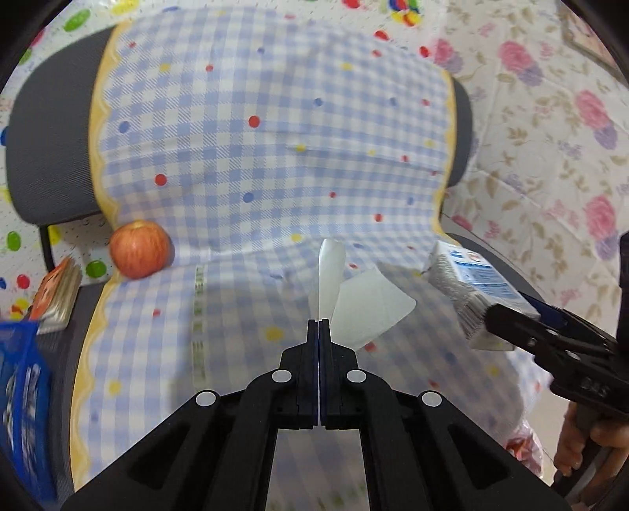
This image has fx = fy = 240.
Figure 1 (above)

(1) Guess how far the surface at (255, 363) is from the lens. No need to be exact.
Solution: 17 cm.
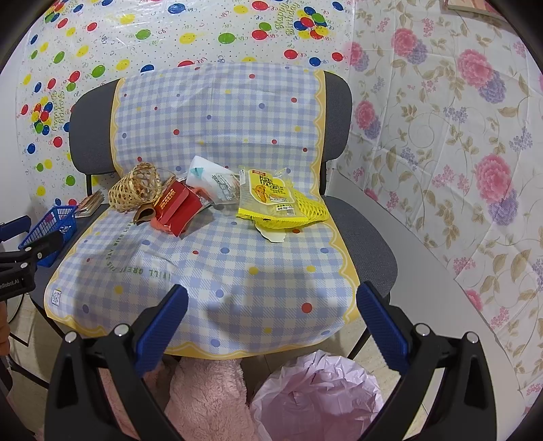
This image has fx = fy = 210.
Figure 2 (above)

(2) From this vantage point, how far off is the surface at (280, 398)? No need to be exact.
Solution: 39 cm.
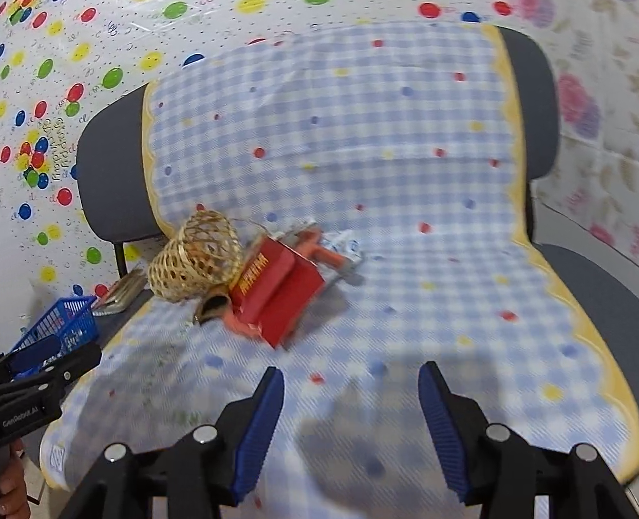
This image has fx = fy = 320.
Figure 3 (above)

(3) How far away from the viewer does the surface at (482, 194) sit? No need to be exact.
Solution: 41 cm.
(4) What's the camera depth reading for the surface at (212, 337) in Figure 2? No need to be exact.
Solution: 27 cm.
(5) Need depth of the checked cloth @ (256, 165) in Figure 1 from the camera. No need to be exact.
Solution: 27 cm.
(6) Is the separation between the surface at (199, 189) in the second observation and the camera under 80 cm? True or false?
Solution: True.
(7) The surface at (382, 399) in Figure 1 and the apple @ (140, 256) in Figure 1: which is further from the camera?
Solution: The apple @ (140, 256) in Figure 1.
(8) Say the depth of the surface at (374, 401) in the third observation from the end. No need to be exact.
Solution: 6 cm.
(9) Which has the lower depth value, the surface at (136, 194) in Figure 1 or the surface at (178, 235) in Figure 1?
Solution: The surface at (136, 194) in Figure 1.
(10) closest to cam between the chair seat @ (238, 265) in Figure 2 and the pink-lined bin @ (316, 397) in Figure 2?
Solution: The chair seat.
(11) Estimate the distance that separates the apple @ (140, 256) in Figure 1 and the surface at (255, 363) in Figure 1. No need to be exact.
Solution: 19 cm.
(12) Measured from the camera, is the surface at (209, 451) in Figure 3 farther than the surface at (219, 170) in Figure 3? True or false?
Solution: False.
